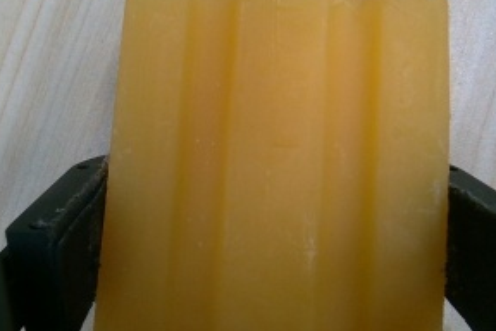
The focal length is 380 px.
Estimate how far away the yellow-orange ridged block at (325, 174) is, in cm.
7.1
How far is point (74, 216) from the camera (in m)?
0.069
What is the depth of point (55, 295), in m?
0.065
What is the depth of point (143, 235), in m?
0.070
